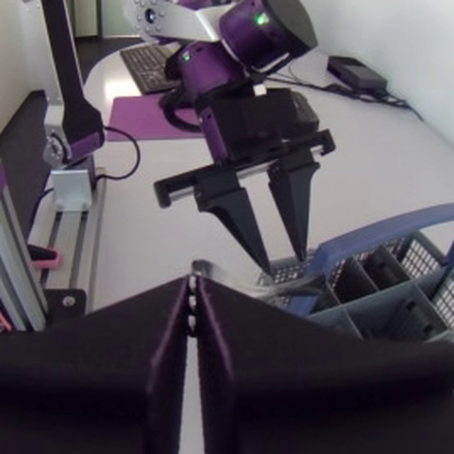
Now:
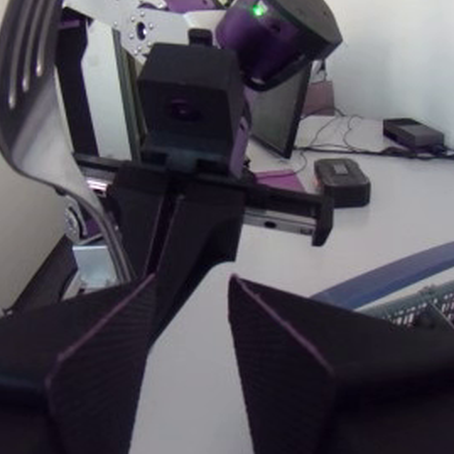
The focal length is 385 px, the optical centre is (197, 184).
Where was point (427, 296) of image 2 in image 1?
[381, 240]
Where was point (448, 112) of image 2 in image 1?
[392, 60]
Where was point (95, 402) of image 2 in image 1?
on the gripper
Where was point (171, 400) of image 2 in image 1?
hidden
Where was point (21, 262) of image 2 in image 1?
out of view
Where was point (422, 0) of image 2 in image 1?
out of view
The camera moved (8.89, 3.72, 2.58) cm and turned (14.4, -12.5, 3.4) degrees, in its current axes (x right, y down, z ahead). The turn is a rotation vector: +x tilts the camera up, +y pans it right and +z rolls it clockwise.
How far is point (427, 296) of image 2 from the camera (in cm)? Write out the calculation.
Same point in image 1: (381, 240)
Lens distortion: too large to triangulate
Depth ≈ 31.2 cm
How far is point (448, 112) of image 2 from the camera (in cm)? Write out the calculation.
Same point in image 1: (392, 60)
Lens distortion: too large to triangulate
Depth ≈ 101.0 cm
